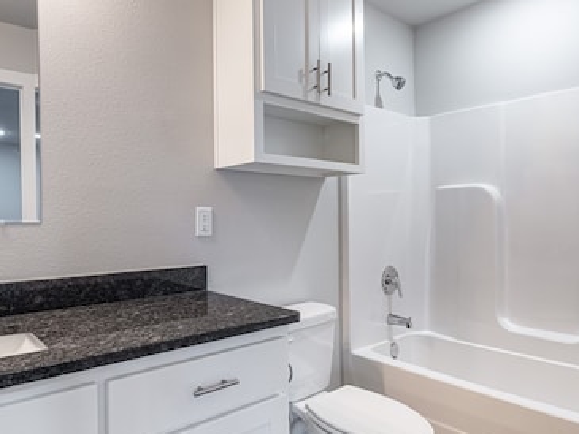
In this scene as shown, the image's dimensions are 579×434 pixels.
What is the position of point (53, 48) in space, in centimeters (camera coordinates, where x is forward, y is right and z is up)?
(131, -79, 56)

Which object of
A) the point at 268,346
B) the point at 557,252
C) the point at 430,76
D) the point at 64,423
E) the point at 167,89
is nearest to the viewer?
the point at 64,423

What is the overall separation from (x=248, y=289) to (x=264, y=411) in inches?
29.4

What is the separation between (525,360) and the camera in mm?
2370

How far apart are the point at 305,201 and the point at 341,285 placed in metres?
0.54

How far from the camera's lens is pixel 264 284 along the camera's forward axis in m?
1.92

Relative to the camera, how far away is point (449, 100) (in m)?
2.77

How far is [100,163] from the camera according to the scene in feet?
4.59

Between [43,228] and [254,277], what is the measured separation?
35.9 inches

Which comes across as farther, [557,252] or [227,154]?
[557,252]

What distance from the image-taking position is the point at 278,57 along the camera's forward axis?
1643mm

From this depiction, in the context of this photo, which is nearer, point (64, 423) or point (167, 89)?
point (64, 423)

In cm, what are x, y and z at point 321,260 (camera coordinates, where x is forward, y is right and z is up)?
(222, 15, -23)

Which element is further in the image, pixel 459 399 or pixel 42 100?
pixel 459 399

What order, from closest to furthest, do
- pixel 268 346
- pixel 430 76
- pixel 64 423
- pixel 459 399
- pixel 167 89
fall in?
1. pixel 64 423
2. pixel 268 346
3. pixel 167 89
4. pixel 459 399
5. pixel 430 76

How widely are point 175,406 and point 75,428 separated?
0.75 feet

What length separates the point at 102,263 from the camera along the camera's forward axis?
140 cm

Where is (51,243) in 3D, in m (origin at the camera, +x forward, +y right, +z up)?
(1.28, -0.78, -0.09)

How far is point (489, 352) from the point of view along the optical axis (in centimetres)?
249

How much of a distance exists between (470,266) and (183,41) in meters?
2.04

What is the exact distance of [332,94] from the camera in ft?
6.06

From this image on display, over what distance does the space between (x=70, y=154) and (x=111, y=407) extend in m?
0.86

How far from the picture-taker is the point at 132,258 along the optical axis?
4.83 ft
